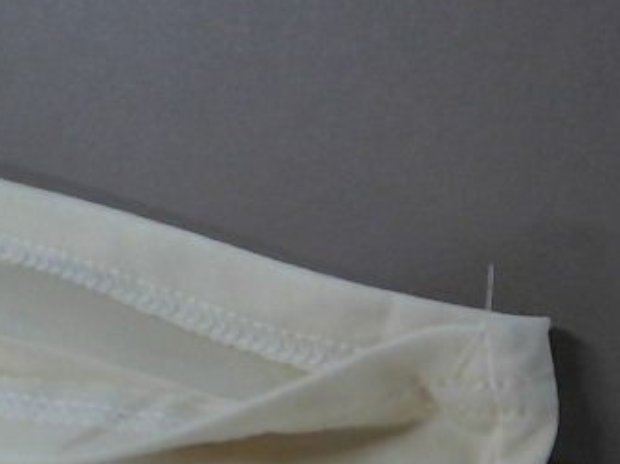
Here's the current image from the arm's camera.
<question>From where the camera is, is the point at <509, 404> the more distant one compared to the point at <13, 13>? Yes or no?</question>
<answer>No.</answer>
<question>How far away from the viewer does the point at <143, 0> sit, in centimetres?</question>
<answer>21.2</answer>
<question>So how far away from us is the point at <177, 358> in this picture, in centimetres?</question>
<answer>20.3</answer>
<question>How far apart are the point at <177, 358> and the point at <191, 428> in real space, point to point, in centimetres?</question>
<answer>1.8</answer>
<question>Judging from the image, how far is the point at <509, 404> from the point at <142, 219>, in centimetres?</question>
<answer>9.7</answer>
<question>How far away from the viewer does the point at <474, 329> sit, in centimetres?</question>
<answer>17.2</answer>
